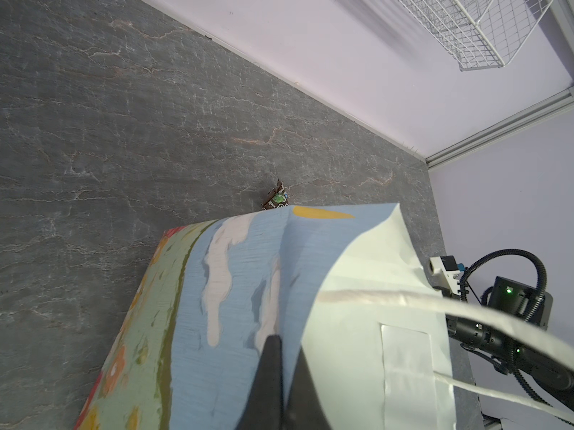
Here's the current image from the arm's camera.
(1) Find the depth of the spot at pixel x=169, y=198. (in millimeters) Roughly is fine. Write numbers in words.
Solution: Three hundred thirty-three millimetres
(2) Could you estimate how far the spot at pixel x=485, y=155 is from the camera (millimeters)? Roughly is fine. Write numbers in words.
Solution: Seven hundred fifty-one millimetres
(3) What's the as-the-crow-flies distance from the spot at pixel x=169, y=198 to the spot at pixel x=390, y=90 (millimeters)? Roughly is fine. Write numbers in words.
Solution: Five hundred eighty-two millimetres
